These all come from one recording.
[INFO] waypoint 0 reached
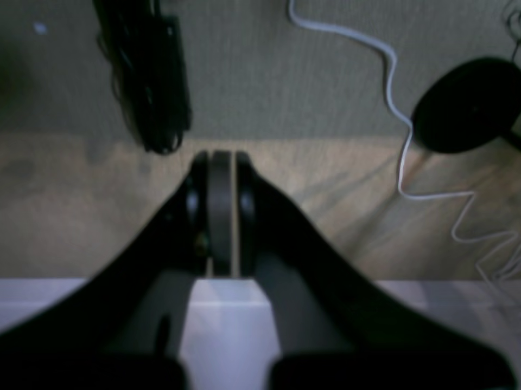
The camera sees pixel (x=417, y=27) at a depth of 0.220 m.
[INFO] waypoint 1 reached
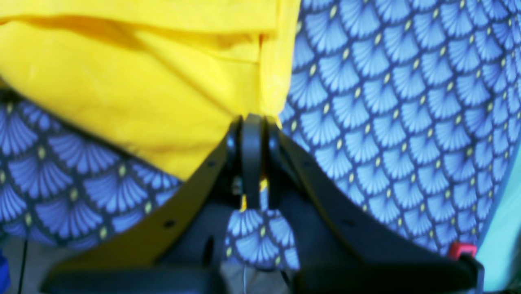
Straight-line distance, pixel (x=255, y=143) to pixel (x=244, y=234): 0.089 m.
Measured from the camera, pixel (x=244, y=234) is 0.155 m away.
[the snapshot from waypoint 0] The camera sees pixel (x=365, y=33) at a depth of 0.217 m.
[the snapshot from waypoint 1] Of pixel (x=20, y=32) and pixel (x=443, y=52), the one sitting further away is pixel (x=443, y=52).
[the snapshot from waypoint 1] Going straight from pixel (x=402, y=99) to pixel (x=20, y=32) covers 0.227 m.
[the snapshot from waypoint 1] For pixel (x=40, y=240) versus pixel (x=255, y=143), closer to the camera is pixel (x=255, y=143).
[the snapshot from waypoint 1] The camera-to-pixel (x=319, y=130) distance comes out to 0.158 m.
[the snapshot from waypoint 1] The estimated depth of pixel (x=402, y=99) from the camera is 0.170 m.
